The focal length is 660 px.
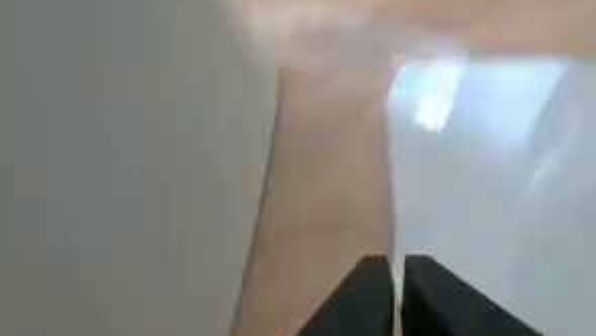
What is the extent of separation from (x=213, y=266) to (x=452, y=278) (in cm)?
15.6

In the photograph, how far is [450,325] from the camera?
0.076 meters

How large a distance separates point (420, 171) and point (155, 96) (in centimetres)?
10.6

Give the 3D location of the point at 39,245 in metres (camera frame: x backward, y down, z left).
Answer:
(-0.156, 0.018, 0.060)

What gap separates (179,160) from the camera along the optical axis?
21.3 cm

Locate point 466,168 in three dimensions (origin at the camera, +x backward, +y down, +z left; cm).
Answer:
(-24.4, 0.0, -6.4)

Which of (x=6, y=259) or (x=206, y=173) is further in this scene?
(x=206, y=173)

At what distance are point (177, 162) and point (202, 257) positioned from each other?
3.8cm

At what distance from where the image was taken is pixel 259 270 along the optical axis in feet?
0.859

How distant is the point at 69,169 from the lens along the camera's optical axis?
0.164 metres

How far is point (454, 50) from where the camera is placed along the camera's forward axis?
262 mm

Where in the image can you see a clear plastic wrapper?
(562, 215)

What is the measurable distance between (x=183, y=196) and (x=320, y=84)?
0.296ft

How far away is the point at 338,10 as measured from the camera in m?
0.288

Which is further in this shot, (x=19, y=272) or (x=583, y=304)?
(x=583, y=304)

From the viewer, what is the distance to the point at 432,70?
0.858 ft

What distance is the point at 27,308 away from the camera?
15.5cm

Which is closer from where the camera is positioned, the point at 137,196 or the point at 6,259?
the point at 6,259
